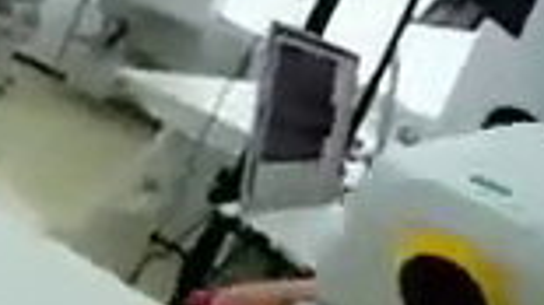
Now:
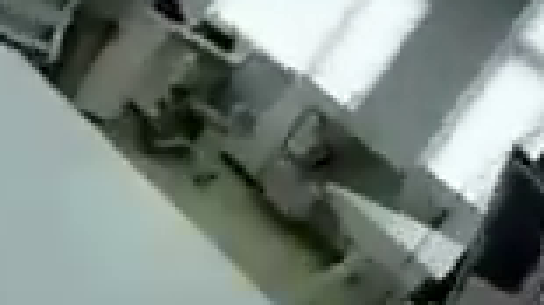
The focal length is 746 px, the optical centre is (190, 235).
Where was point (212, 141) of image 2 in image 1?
[0, 47]
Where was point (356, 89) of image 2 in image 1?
out of view
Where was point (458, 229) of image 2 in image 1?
[266, 70]
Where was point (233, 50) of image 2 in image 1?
out of view
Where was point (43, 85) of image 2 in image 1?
out of view
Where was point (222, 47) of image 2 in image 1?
out of view
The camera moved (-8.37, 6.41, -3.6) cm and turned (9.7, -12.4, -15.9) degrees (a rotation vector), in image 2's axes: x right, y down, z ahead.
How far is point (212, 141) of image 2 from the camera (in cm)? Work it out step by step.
In image 1: (0, 47)
Lens distortion: too large to triangulate
Depth by eye: about 493.9 cm
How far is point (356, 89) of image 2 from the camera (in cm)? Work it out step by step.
In image 1: out of view, so can't triangulate
Depth by eye: about 532.2 cm
